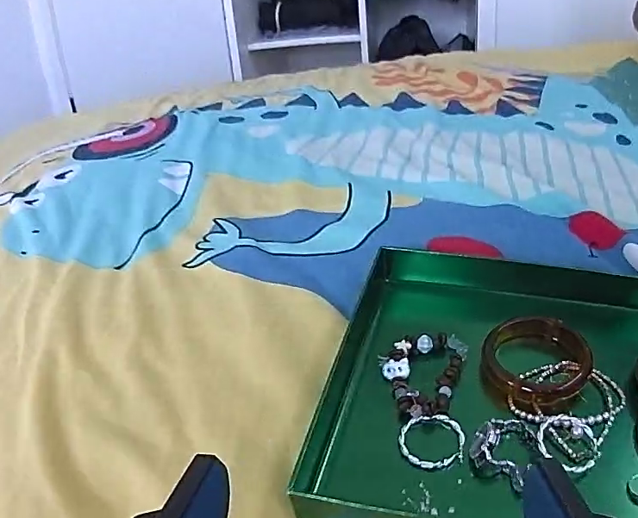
Distance of the spot at (x=469, y=272) from the lens?
39.8 cm.
Distance of the spot at (x=415, y=260) from the lens?
40.9 cm.
Distance of the spot at (x=120, y=383) from the lens?
36.5 cm.
Distance of the spot at (x=24, y=216) from the lens?
63.5 cm.
Distance of the spot at (x=487, y=9) from the lens?
131.2 cm.
Distance of the spot at (x=320, y=65) from the lens?
167.4 cm.
Please compute the straight-line distance between the spot at (x=487, y=9) and the spot at (x=415, y=260).
120.7 cm.
